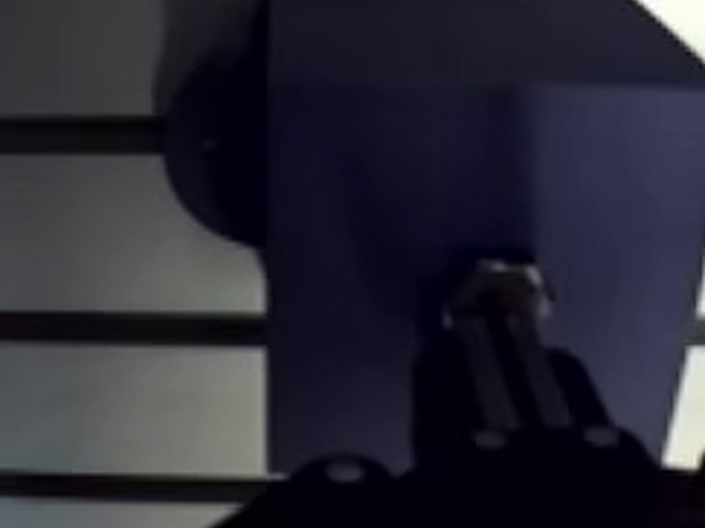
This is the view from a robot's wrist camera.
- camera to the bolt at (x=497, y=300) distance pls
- Depth: 178 millimeters.
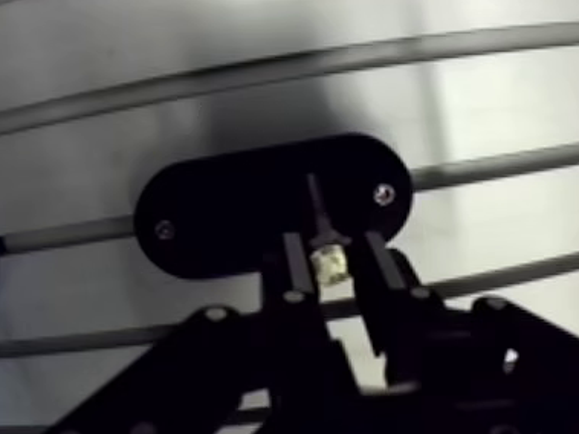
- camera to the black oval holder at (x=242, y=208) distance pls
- Depth: 209 millimeters.
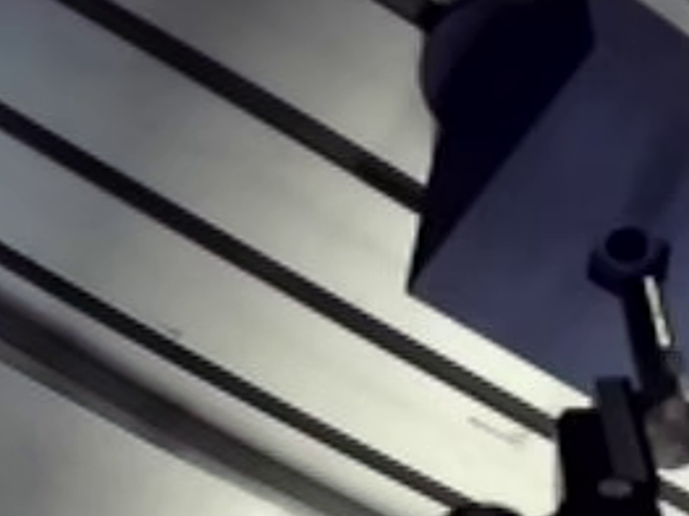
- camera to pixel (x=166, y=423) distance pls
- Depth: 360 millimeters.
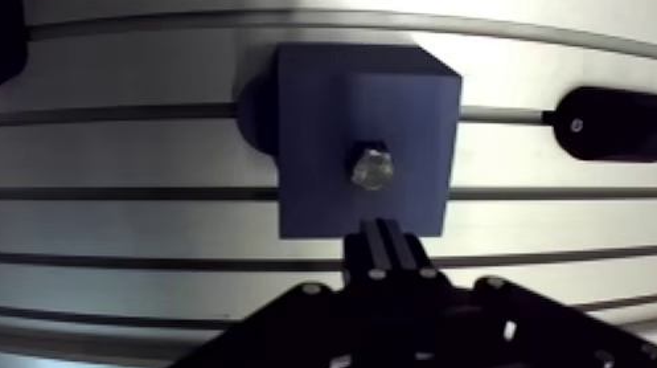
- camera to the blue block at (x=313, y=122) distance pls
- Depth: 202 millimeters.
